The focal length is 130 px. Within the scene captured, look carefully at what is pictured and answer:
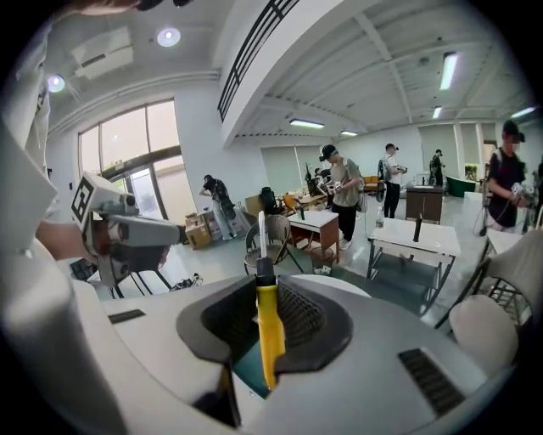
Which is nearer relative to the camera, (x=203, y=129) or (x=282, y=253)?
(x=282, y=253)

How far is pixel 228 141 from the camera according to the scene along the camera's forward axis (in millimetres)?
3120

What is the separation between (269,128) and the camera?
352.0 centimetres

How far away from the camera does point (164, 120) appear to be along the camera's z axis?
260.4 centimetres

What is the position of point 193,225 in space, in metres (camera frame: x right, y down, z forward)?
(-1.910, 0.297, 2.934)

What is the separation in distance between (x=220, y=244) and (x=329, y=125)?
197.92 inches

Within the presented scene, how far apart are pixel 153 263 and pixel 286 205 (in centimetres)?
392.1

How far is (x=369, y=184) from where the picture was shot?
4.628 m

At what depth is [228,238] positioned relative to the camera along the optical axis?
296.4 cm

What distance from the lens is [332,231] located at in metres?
1.512

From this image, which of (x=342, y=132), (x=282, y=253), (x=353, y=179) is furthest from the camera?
(x=342, y=132)

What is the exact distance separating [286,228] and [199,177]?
3.121 m

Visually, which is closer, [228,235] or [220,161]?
[228,235]

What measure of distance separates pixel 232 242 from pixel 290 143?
411.9 centimetres

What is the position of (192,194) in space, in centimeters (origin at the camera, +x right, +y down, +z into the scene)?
(-212.8, -54.3, 321.5)

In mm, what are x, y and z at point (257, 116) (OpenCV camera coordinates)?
(-281, -2341, 2658)

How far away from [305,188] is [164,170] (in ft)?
16.409

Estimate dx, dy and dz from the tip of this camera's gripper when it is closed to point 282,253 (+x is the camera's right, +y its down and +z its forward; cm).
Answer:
(12.5, 29.0, 96.3)

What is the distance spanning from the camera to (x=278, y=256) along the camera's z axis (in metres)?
1.035

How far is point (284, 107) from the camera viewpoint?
2114 millimetres

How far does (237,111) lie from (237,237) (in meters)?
2.690

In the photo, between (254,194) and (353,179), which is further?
(254,194)

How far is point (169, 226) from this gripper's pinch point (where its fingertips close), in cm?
13.4

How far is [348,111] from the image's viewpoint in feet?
8.891

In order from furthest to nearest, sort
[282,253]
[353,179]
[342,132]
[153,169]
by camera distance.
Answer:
[342,132] > [153,169] > [353,179] > [282,253]

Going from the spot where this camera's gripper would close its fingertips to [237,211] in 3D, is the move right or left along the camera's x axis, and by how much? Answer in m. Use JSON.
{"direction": "left", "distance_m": 0.429}

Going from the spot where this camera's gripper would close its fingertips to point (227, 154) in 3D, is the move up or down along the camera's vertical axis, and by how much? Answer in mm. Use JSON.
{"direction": "up", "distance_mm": 1828}
